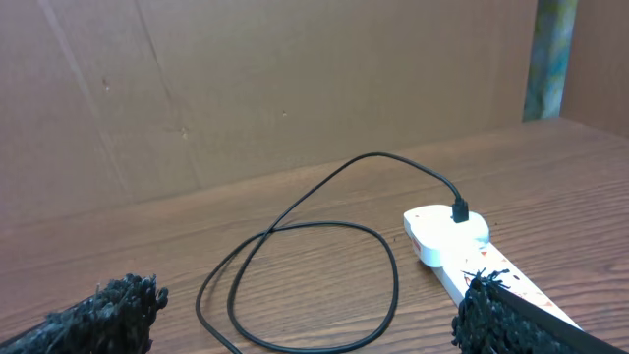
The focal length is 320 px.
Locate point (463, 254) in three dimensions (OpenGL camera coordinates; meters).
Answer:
(0.142, -0.074, -0.297)

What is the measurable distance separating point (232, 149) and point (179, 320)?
1.129 feet

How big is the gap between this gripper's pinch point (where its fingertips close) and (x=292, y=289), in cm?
26.9

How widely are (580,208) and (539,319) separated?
0.412 meters

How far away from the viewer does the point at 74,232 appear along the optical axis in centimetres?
56.9

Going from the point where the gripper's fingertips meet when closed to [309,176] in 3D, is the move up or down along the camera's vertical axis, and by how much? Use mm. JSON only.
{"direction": "up", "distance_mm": 33}

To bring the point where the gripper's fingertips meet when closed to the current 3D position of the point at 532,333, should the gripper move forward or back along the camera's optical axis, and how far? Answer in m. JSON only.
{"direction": "back", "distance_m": 0.027}

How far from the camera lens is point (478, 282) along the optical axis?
0.294 ft

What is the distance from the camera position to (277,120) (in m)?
0.601

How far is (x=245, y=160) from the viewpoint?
24.69 inches

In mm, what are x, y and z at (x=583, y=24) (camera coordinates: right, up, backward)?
(465, 259, -542)

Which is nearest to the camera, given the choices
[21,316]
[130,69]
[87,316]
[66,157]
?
[87,316]

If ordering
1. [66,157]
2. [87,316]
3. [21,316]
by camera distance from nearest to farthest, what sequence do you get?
[87,316] < [21,316] < [66,157]

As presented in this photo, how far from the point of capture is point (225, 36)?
1.758 feet

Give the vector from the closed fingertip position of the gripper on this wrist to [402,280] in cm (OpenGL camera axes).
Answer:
(9.4, -7.4, -23.5)

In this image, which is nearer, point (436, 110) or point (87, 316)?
point (87, 316)

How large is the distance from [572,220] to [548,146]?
0.220m

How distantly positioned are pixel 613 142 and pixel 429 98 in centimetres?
29.0

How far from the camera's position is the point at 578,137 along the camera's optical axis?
1.766 ft

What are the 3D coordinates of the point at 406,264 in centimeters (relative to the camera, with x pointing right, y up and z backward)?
(10.4, -9.7, -35.1)

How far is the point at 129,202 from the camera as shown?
0.640 metres

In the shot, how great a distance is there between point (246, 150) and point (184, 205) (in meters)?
0.152

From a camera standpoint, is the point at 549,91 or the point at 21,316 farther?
the point at 549,91

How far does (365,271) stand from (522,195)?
0.246 m

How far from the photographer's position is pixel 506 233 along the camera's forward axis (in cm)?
36.2

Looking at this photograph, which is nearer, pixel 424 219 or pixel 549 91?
pixel 424 219

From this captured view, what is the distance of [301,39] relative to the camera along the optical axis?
54.8 cm
